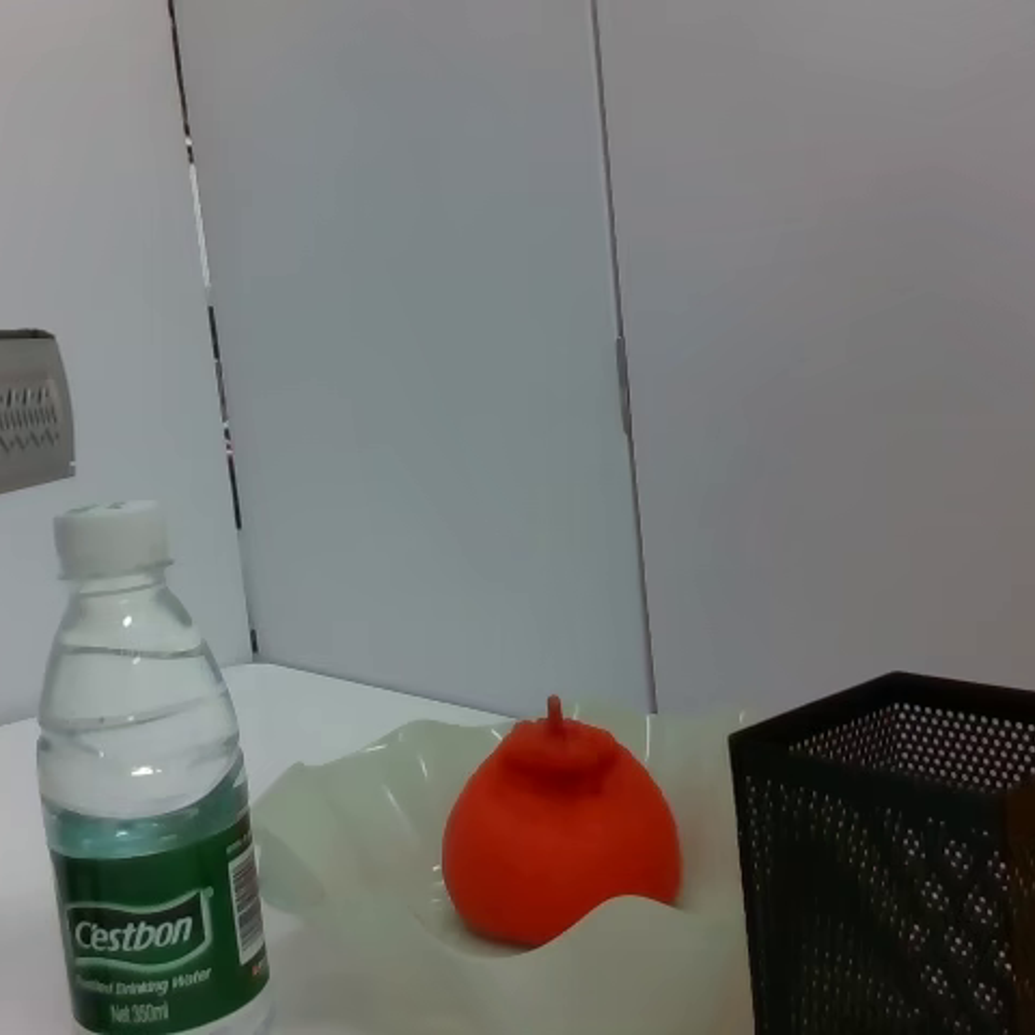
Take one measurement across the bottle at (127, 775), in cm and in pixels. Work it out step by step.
True size ≈ 5.9 cm
Edges: (38, 786), (242, 762)
Size in the image = √((242 - 38)² + (786 - 762)²) = 205 px
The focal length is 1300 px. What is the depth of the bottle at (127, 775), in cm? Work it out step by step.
Depth = focal length · true size / size in the image = 1300 · 5.9 / 205 = 37.4 cm
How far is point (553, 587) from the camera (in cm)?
71.9
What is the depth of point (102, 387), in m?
0.918
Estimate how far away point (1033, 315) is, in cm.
48.5
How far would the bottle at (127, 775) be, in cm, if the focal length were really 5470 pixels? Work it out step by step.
Depth = focal length · true size / size in the image = 5470 · 5.9 / 205 = 157.4 cm
